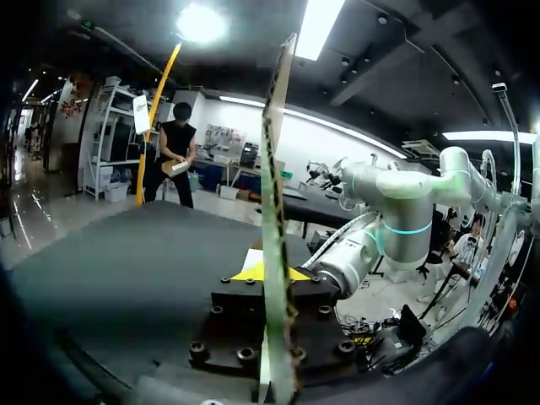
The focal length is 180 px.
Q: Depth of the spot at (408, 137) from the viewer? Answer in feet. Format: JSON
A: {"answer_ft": 13.4}
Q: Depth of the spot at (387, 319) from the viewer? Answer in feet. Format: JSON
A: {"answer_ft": 3.4}
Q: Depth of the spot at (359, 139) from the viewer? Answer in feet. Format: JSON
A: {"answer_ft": 15.7}
